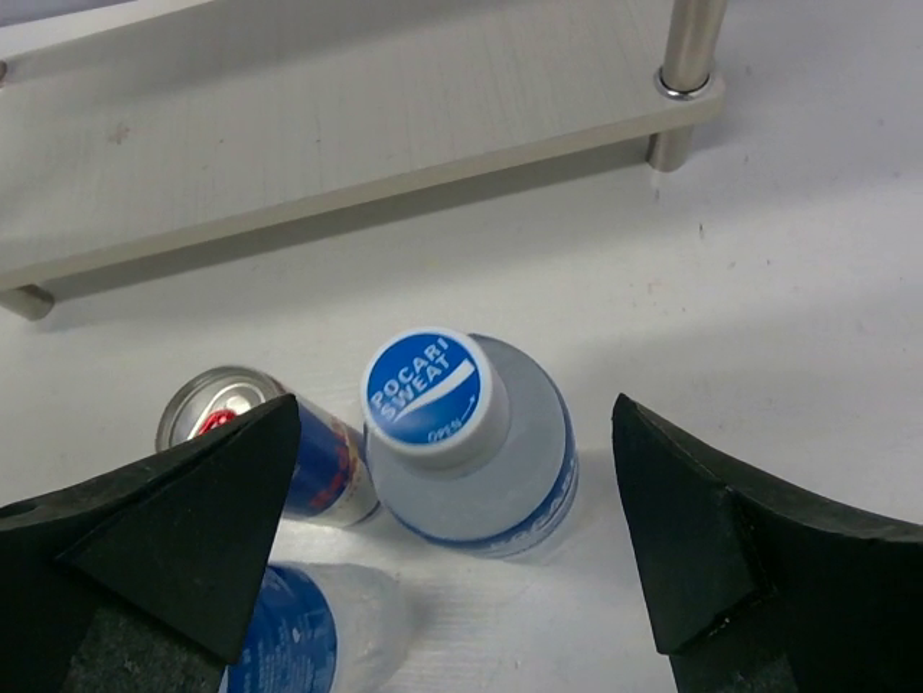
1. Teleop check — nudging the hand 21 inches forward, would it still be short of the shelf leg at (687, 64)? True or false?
False.
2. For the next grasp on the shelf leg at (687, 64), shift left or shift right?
Right.
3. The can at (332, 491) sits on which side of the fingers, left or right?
Left.
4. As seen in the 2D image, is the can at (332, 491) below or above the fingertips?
Below.
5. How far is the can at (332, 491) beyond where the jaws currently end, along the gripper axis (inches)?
1.1 inches.
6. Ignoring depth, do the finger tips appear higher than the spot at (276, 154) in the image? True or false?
False.
